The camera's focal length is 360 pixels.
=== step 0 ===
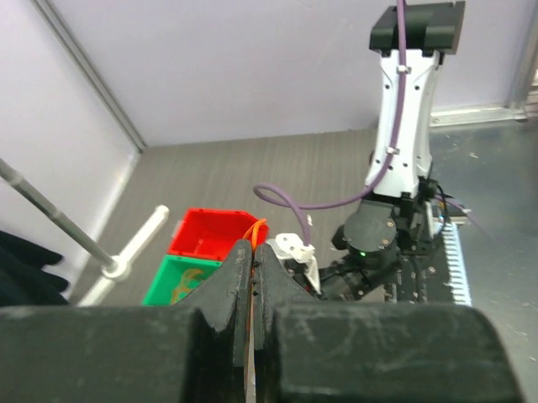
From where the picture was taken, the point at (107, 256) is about 0.781 metres away.
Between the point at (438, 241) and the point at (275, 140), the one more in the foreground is the point at (438, 241).
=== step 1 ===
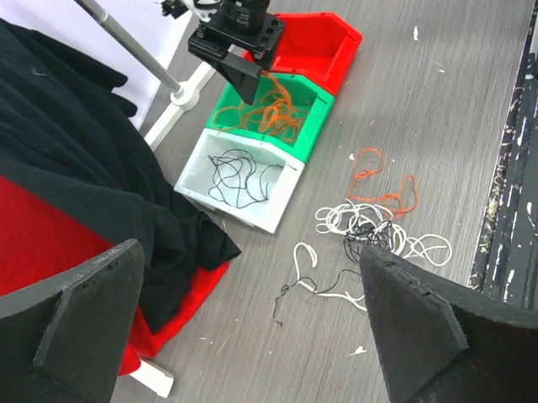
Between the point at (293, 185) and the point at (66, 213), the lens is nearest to the point at (66, 213).
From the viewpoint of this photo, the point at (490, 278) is 0.435 metres away.
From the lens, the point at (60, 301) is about 0.084 metres away.
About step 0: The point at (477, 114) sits 0.864 metres from the camera.
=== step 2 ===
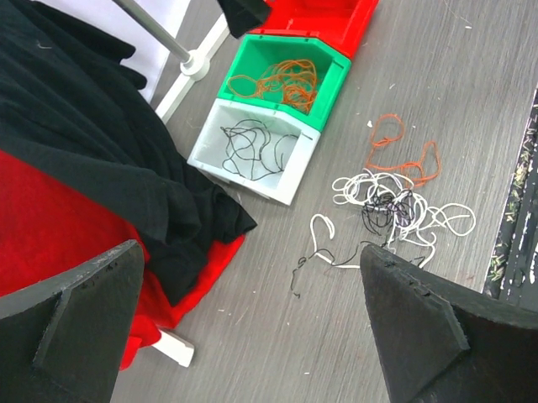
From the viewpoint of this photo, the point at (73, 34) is 0.588 metres away.
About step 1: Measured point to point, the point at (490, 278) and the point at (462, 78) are 0.291 metres apart.
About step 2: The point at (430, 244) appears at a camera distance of 0.457 metres.
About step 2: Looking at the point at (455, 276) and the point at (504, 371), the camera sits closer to the point at (504, 371).
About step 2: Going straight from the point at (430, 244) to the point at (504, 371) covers 0.425 metres.
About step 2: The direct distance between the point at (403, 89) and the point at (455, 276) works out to 0.272 metres.
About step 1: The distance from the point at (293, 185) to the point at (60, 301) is 0.497 metres.
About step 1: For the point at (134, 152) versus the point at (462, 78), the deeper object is the point at (134, 152).
